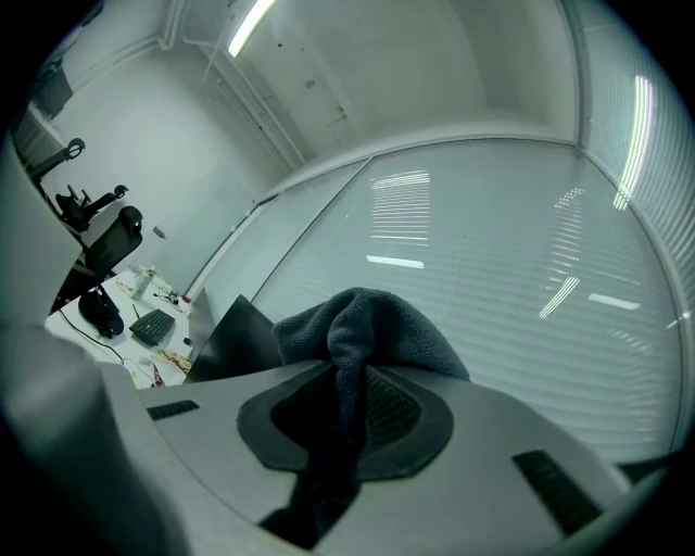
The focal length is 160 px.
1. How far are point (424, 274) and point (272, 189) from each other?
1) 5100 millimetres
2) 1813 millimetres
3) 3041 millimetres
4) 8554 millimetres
3
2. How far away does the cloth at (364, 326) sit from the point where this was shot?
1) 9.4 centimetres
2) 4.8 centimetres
1
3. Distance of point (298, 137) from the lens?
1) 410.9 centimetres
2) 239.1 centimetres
2
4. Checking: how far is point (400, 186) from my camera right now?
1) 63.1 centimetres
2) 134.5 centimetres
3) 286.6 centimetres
1
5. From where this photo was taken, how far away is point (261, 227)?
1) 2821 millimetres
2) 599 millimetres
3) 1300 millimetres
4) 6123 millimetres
3
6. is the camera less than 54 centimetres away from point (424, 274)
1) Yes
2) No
1
